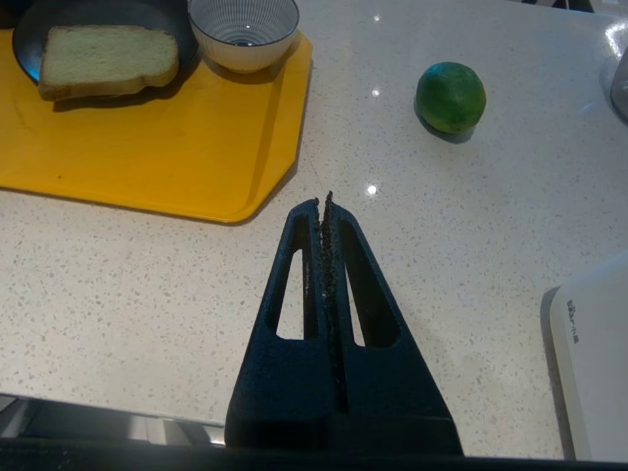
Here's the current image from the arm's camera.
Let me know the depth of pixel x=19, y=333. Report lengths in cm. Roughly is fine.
31
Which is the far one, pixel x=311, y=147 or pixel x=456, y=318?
pixel x=311, y=147
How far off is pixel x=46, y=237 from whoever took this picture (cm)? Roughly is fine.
35
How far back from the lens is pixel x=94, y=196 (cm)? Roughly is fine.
37
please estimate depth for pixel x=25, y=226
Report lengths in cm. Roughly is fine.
35
